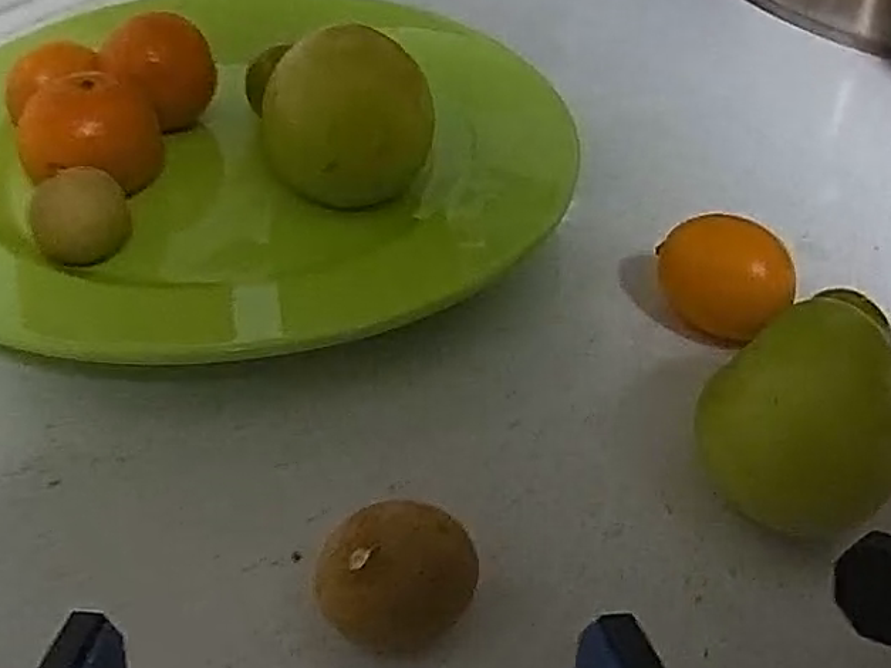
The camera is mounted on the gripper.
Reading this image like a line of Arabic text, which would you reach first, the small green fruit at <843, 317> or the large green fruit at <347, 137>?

The small green fruit

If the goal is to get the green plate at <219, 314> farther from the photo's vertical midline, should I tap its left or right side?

Right

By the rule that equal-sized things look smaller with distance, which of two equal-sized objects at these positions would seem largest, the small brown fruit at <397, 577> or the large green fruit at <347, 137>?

The small brown fruit

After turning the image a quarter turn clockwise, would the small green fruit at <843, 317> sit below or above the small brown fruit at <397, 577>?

Below

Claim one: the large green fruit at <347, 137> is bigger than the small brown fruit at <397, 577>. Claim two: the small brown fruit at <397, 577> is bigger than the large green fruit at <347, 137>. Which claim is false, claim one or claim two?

Claim two

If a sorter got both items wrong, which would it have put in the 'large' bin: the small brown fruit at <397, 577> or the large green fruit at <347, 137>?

The small brown fruit

